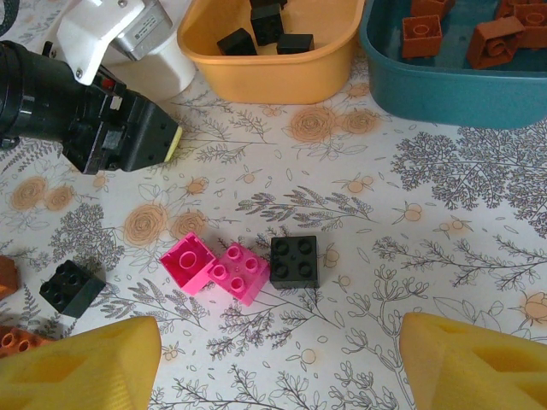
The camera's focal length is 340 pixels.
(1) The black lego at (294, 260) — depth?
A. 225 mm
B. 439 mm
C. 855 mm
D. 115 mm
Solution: A
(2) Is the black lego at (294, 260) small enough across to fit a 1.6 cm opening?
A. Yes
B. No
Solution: B
